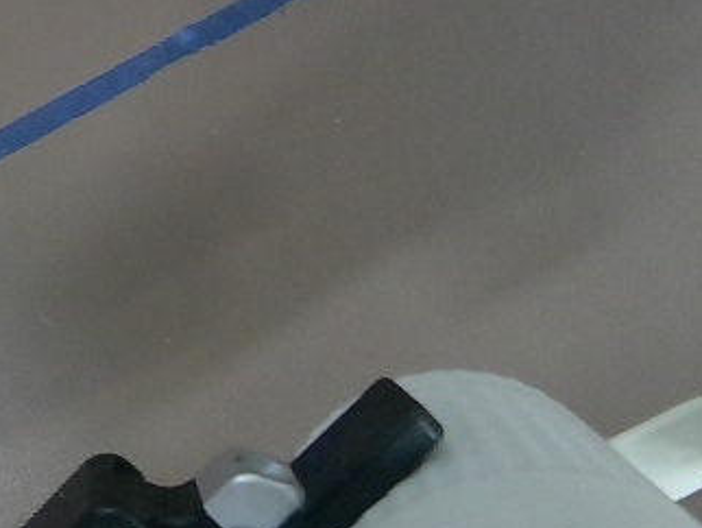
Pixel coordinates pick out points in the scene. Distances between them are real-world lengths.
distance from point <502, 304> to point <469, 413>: 188 millimeters
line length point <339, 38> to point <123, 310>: 129 millimeters
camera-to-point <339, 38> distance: 348 millimeters
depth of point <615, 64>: 354 millimeters
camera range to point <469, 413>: 194 millimeters
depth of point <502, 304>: 379 millimeters
